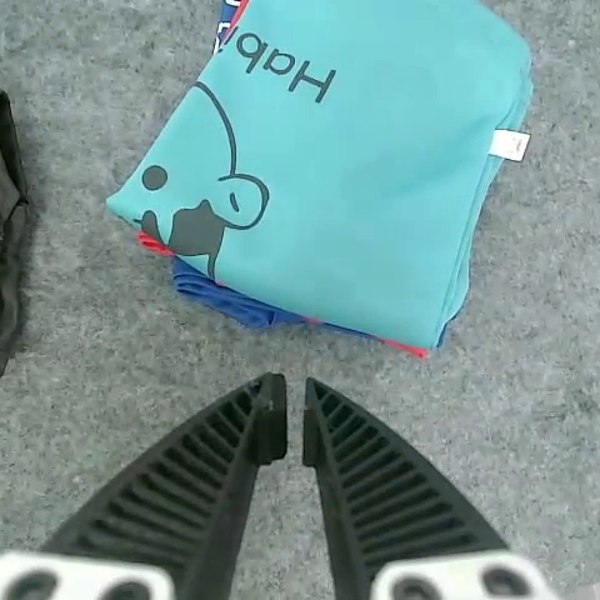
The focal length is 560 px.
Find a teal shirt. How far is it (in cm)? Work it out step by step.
Position in the image: (340, 164)
Edges: (186, 92), (480, 210)
Apparent size = √((480 − 186)² + (210 − 92)²) = 317 px
True size ≈ 13.4 cm
Distance = focal length × true size / apparent size = 560 × 13.4 / 317 = 23.7 cm
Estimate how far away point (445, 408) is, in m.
0.307
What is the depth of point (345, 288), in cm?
22.9
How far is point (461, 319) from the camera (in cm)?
31.5
